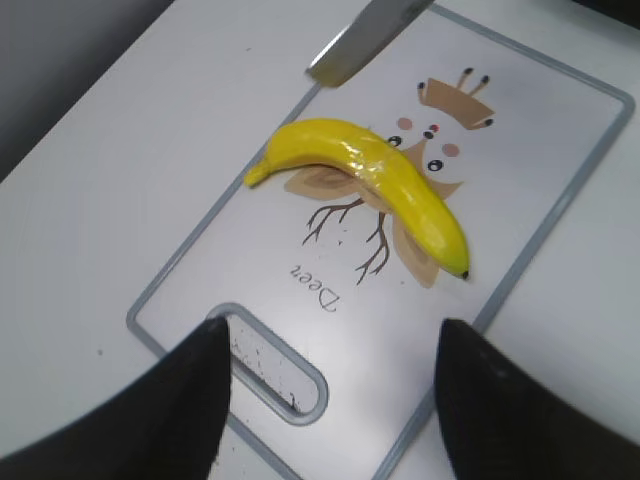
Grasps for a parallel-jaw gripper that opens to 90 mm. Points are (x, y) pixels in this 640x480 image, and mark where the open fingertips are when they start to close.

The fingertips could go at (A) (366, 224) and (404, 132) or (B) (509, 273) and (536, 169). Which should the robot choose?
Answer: A

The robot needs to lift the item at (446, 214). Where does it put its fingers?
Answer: [[356, 203], [391, 132]]

